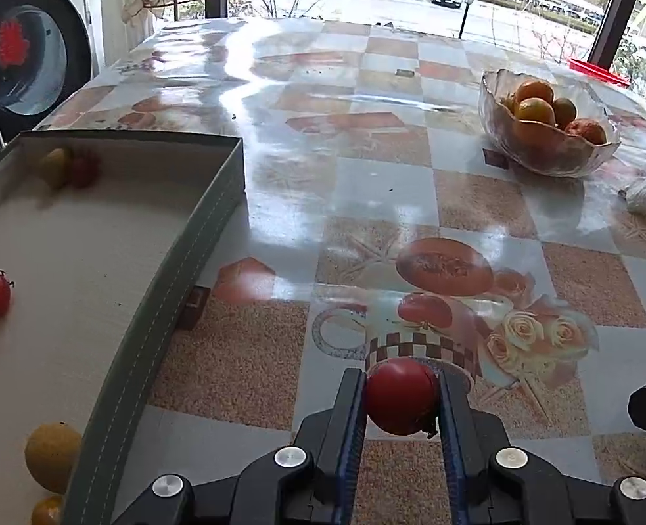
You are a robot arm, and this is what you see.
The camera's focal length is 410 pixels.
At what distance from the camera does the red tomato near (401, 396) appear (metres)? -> I'd say 0.106 metres.
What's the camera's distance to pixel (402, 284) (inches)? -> It's about 7.8 inches away.
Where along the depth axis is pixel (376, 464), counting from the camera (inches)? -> Roughly 5.5 inches.
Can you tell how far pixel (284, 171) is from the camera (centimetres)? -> Maybe 26.3 centimetres.
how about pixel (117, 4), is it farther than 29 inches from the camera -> yes
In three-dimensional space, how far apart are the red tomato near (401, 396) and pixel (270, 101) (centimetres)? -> 29.9 centimetres or so.
